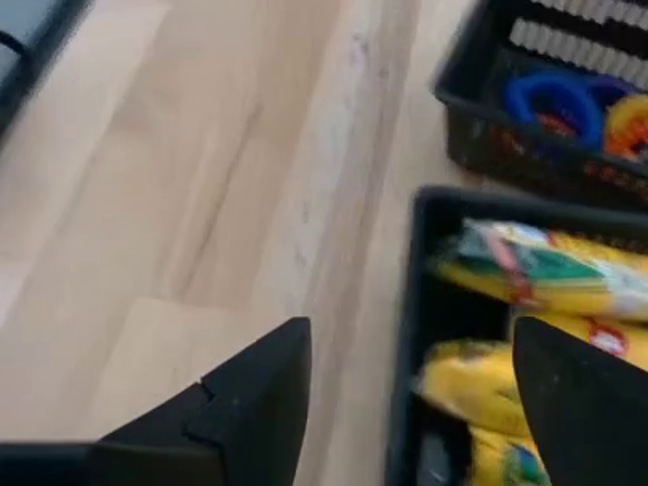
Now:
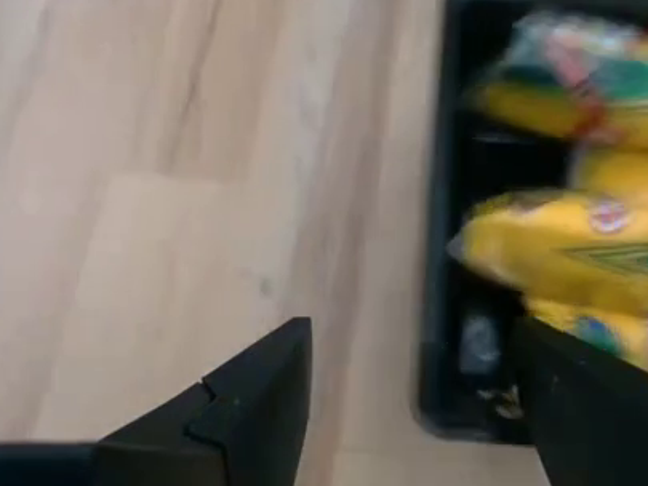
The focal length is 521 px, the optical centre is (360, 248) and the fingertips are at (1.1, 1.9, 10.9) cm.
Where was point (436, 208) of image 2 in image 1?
[404, 344]
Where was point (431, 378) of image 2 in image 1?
out of view
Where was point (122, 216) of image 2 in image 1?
[140, 334]
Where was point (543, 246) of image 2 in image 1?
[484, 387]
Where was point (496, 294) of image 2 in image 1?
[446, 427]
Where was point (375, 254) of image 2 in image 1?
[350, 378]
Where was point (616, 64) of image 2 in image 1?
[539, 254]
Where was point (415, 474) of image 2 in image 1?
out of view
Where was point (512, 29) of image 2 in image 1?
[463, 222]
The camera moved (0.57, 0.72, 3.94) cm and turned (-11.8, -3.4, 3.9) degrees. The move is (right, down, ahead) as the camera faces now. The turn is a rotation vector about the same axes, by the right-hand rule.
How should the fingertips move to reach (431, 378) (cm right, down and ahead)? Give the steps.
Match in image 1: out of view, so can't triangulate
Depth by eye ≈ 10.9 cm
Right of the camera = (x - centre x) × depth / focal length = (431 - 360) × 10.9 / 521 = 1.5 cm
Down from the camera = (y - centre y) × depth / focal length = (378 - 248) × 10.9 / 521 = 2.7 cm
Offset = (right, down, depth) - fingertips = (1.5, 2.7, 10.9) - (1.1, 1.9, 10.9) = (0.4, 0.8, 0.0) cm
Between the fingers? yes
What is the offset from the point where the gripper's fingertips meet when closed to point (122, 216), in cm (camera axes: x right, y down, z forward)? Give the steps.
Match in image 1: (140, 334)
Lens distortion: small
Without the rotation = (140, 334) rotated by (11.8, 3.4, -3.9) degrees = (181, 238)
Disparity in x = 181 - 122 = 59 px
Pixels from centre = 181 - 360 = -179 px
Depth = (focal length × move right - pixels from centre × move ahead) / disparity = (521 × 0.57 - (-179) × 3.94) / 59 = (296.97 - (-705.26)) / 59 = 1002.23 / 59 = 17.0 cm
Right of the camera = (x - centre x) × depth / focal length = (122 - 360) × 17.0 / 521 = -7.8 cm
Down from the camera = (y - centre y) × depth / focal length = (216 - 248) × 17.0 / 521 = -1.0 cm
Offset = (right, down, depth) - fingertips = (-7.8, -1.0, 17.0) - (1.1, 1.9, 10.9) = (-8.9, -2.9, 6.1) cm
Between the fingers? no
